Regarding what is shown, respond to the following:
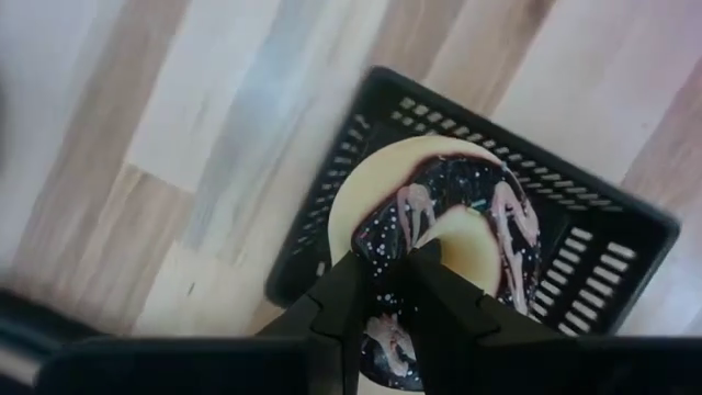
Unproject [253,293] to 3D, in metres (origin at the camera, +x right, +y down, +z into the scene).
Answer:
(-0.061, 0.057, 0.219)

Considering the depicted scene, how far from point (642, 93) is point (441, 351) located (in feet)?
0.711

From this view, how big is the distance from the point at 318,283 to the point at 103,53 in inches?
7.96

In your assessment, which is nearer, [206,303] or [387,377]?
[387,377]

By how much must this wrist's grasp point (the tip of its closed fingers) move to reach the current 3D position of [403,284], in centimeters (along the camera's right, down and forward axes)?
(0.3, 0.4, -1.3)

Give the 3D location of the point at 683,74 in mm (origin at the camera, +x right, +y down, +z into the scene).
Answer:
(187, -72, 199)

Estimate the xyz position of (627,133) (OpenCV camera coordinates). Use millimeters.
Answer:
(159, -40, 204)

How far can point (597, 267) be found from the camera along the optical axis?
0.588 feet

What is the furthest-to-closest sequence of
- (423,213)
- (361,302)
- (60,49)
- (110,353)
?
1. (60,49)
2. (423,213)
3. (361,302)
4. (110,353)

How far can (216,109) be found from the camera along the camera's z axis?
20.1 centimetres

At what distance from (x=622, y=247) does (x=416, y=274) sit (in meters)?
0.141

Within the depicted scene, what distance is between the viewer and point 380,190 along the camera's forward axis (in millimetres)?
103

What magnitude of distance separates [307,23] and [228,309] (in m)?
0.175

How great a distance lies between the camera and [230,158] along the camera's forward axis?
0.205 metres

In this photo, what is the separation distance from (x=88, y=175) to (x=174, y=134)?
5.8cm

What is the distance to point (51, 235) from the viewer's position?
211 mm

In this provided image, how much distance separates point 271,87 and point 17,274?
0.637 feet

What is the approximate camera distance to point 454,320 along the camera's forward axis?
0.064 m

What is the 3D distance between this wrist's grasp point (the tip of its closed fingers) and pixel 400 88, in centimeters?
7.6

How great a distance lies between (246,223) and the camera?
0.212 meters

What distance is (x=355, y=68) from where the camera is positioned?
19.8 centimetres

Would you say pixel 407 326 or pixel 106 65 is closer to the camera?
pixel 407 326

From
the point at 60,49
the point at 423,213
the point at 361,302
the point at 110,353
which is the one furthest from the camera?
the point at 60,49

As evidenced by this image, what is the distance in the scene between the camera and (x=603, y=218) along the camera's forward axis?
176mm

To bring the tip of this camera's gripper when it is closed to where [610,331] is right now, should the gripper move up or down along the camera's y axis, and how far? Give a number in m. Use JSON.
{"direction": "down", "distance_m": 0.042}

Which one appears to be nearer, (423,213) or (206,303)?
(423,213)

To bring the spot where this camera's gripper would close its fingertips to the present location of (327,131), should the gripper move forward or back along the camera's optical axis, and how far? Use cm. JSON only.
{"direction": "forward", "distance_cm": 9.4}
